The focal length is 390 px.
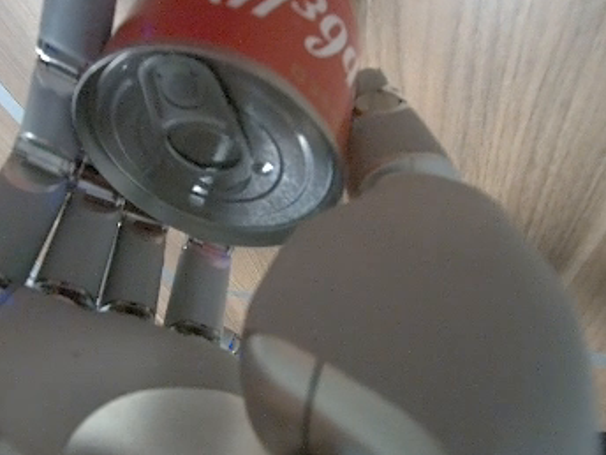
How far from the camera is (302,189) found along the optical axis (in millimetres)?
95

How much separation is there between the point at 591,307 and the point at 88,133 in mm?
342

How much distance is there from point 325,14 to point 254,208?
4.4 cm

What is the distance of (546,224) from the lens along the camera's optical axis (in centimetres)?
25.6

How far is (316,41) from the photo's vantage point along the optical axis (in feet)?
0.266

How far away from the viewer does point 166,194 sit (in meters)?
0.102

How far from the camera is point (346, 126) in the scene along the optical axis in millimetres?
88

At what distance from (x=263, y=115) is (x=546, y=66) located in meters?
0.143

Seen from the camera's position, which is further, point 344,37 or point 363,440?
point 344,37

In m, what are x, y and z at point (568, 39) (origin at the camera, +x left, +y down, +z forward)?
(-0.092, -0.063, 0.167)

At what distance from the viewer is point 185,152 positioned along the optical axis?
9.0 cm

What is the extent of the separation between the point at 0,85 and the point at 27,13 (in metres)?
0.077

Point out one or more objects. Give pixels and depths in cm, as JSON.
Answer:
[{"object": "can", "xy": [238, 76], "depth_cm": 7.3}]

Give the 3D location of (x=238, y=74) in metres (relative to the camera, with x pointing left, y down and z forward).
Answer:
(0.012, -0.027, 0.073)

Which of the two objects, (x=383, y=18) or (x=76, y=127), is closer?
(x=76, y=127)

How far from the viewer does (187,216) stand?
0.351 feet

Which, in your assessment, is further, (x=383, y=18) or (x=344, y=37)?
(x=383, y=18)

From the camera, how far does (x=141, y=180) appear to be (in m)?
0.098
